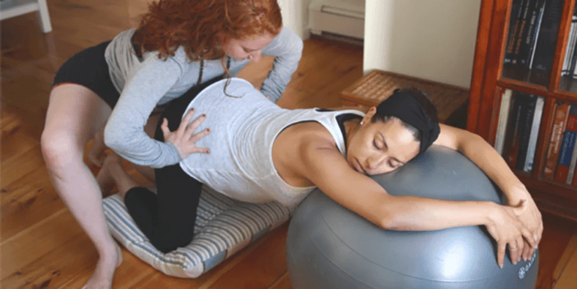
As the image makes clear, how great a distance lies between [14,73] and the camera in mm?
2893

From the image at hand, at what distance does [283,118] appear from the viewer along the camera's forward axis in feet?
4.86

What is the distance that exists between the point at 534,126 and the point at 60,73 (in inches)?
58.7

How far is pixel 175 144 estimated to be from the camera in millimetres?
1551

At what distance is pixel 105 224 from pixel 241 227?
1.34 feet

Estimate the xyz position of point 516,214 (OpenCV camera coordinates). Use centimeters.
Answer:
(49, 15, 117)

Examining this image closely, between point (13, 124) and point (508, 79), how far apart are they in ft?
6.78

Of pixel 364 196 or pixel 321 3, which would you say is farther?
pixel 321 3

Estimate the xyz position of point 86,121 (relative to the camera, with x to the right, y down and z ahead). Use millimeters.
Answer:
(-595, -68, 1603)

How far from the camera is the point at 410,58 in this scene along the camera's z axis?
2.28 meters

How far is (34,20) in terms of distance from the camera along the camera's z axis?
11.8 feet

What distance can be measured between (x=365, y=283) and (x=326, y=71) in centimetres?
178

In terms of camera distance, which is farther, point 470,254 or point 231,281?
point 231,281

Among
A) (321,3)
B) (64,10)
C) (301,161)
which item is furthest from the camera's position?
(64,10)

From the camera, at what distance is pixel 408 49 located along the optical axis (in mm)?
2271

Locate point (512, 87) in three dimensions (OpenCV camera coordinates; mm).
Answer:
(679, -172, 1650)

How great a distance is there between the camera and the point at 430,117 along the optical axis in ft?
4.19

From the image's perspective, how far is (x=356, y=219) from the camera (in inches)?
46.4

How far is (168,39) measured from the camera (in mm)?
1491

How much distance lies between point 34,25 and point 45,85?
99 cm

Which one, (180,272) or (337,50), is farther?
(337,50)

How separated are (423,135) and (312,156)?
26 centimetres

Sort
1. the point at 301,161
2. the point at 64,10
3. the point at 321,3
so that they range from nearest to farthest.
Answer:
the point at 301,161 → the point at 321,3 → the point at 64,10
